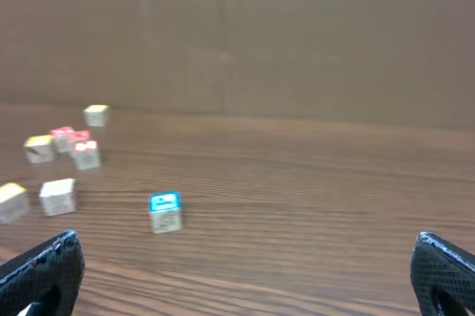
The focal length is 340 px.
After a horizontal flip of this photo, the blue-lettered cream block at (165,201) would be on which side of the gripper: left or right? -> Right.
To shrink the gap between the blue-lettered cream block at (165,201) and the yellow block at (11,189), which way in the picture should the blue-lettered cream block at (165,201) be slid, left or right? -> Left.
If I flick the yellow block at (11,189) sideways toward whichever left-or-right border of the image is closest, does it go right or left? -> Left.
